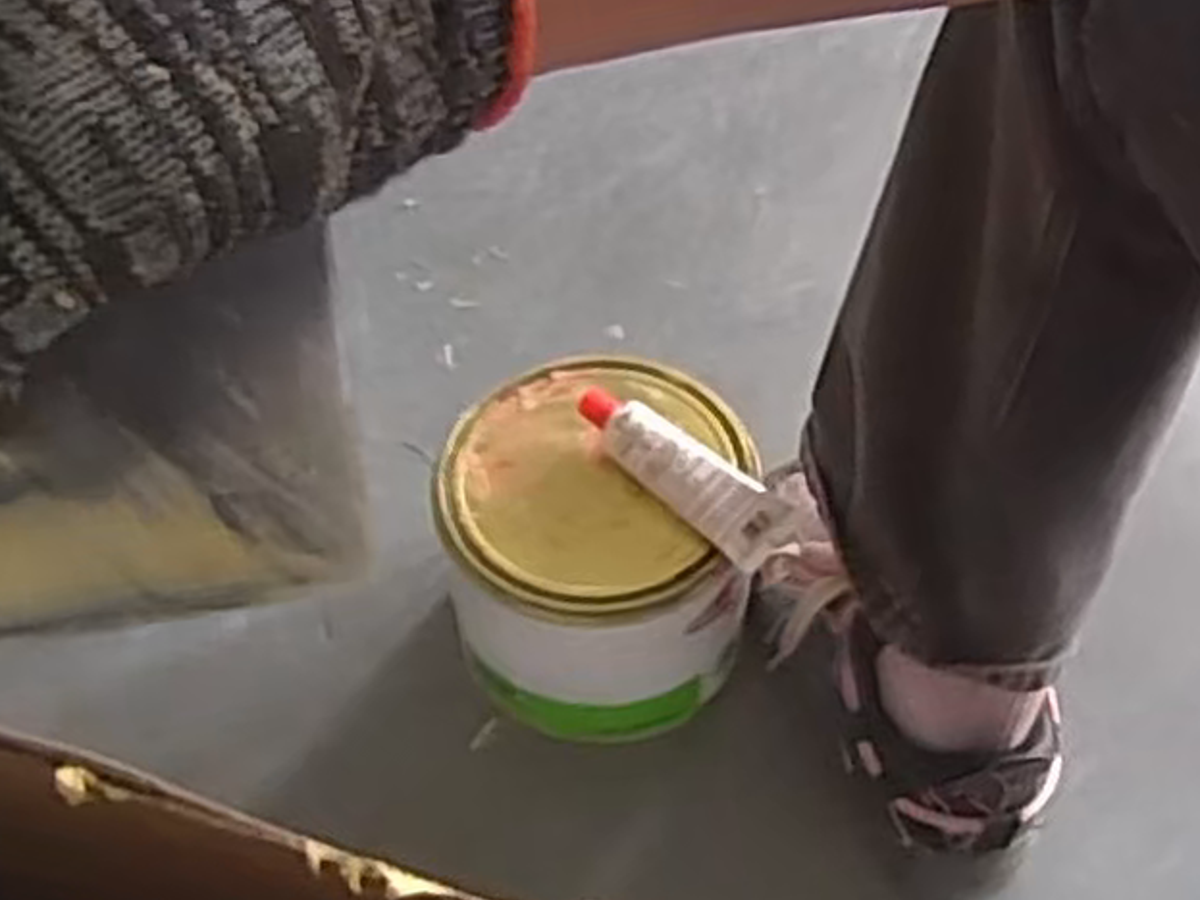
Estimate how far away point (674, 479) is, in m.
0.70
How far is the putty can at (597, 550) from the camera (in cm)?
76.3
